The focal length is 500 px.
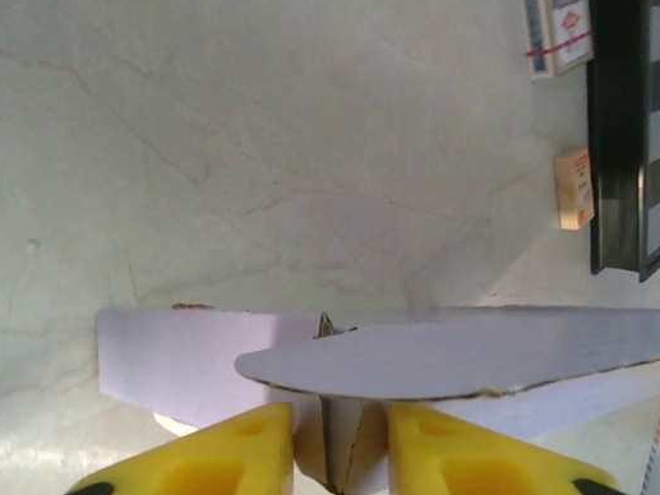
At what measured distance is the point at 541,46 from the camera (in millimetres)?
332

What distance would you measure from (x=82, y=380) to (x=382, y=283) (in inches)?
6.14

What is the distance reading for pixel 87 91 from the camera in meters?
0.175

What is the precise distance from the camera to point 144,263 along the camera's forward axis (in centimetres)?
19.6

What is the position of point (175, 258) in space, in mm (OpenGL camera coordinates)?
(-62, -4, -203)

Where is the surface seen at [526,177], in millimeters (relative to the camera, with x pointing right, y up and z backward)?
(143, 51, -362)

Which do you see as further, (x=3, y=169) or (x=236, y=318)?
(x=3, y=169)

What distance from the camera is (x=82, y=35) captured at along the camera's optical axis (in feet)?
0.563

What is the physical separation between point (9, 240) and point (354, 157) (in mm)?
155

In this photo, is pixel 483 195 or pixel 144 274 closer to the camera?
pixel 144 274

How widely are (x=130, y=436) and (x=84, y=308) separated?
57mm

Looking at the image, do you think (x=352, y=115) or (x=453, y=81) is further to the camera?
(x=453, y=81)

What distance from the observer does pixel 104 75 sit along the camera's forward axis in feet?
0.583

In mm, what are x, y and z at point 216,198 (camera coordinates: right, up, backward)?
(-48, 21, -211)

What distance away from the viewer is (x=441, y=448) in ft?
0.236

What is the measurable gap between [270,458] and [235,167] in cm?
16.1

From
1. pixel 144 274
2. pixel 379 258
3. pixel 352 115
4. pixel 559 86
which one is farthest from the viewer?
pixel 559 86

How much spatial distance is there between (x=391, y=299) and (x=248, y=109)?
0.134 meters

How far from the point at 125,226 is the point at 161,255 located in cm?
1.8

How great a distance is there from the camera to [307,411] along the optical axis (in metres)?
0.092

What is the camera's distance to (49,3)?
164mm

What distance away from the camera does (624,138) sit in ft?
1.295

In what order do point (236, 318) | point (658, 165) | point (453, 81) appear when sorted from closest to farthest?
point (236, 318), point (453, 81), point (658, 165)
